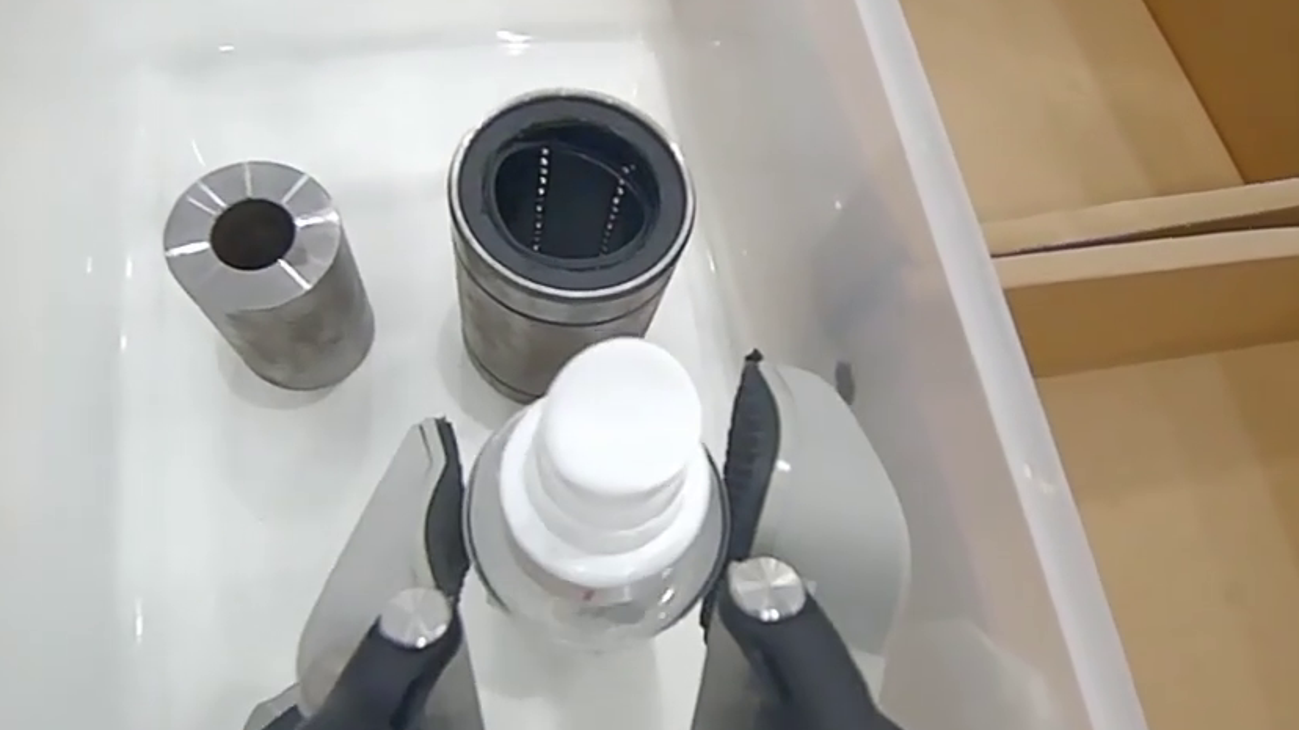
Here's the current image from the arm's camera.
longest side of the small metal sleeve (centimeters):
5.8
the small metal sleeve span across (centimeters):
3.6
the small metal sleeve distance to camera (centimeters):
16.2
